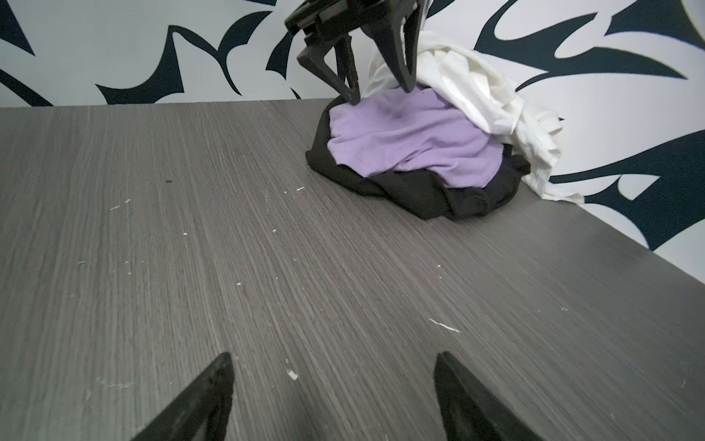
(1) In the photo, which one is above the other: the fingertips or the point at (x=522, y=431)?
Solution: The fingertips.
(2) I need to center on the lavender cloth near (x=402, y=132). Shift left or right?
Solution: Right.
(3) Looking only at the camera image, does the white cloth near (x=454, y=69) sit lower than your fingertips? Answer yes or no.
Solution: No.
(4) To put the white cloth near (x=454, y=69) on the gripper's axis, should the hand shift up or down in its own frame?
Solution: Up.
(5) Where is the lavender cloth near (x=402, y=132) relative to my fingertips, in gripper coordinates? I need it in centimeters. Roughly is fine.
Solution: Right 8 centimeters / up 5 centimeters / forward 23 centimeters.
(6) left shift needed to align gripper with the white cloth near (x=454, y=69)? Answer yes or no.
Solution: No.
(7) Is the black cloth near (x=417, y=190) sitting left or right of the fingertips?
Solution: Right.
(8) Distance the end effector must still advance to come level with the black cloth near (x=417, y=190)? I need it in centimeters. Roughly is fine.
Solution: Approx. 18 centimeters.
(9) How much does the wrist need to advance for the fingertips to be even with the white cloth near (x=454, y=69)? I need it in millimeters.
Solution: Approx. 291 millimeters.
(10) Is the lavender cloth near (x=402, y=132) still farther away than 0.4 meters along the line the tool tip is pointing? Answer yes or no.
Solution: No.
